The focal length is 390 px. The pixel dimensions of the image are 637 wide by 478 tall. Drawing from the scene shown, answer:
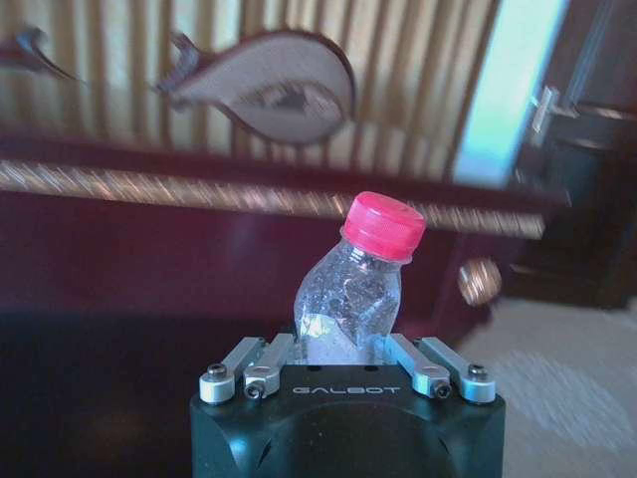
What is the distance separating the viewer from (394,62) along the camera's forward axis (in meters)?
2.40

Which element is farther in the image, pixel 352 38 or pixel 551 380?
pixel 352 38

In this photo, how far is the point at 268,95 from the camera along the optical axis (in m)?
1.55

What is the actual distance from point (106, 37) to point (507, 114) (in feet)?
6.84

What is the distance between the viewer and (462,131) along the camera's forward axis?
2581mm

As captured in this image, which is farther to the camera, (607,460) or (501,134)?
(501,134)

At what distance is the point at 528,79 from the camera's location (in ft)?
5.67

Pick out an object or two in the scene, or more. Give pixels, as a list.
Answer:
- bottle (353, 283)

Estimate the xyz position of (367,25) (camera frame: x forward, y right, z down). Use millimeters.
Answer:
(2277, 315, -1269)

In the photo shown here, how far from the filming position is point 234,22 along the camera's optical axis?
6.785 ft

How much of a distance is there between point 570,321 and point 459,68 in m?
1.64

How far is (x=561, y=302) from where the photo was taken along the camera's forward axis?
2.00m

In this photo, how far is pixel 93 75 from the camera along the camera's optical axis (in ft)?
6.71

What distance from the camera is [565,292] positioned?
6.517ft

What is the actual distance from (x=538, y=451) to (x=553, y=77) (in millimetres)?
1443

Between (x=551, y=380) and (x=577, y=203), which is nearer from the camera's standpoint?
(x=551, y=380)

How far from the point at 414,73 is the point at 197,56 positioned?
1.38 meters

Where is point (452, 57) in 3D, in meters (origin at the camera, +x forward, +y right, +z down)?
(2.453, 0.876, -1.166)
